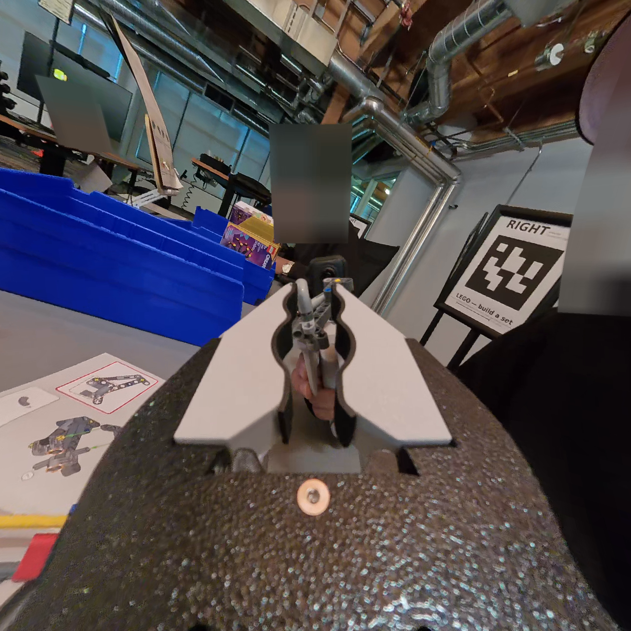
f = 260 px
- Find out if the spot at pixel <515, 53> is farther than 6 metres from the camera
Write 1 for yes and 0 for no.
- 0
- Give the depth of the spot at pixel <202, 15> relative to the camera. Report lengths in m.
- 3.94 metres
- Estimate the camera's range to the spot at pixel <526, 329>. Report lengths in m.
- 0.36 metres
